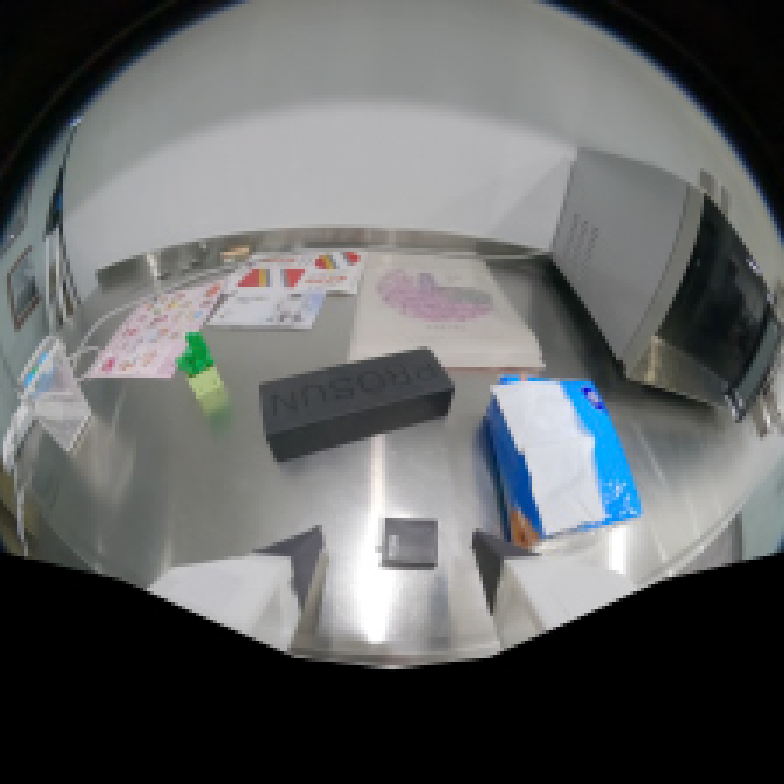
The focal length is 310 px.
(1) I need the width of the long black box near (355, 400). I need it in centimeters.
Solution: 6.1 cm.
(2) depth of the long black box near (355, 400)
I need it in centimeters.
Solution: 23.2 cm.
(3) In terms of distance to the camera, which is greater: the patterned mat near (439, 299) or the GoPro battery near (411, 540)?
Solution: The patterned mat.
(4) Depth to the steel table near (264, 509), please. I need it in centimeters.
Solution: 20.3 cm.
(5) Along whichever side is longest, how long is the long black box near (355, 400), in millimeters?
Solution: 154 mm.
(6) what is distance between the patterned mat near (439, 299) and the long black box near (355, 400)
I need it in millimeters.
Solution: 231 mm.
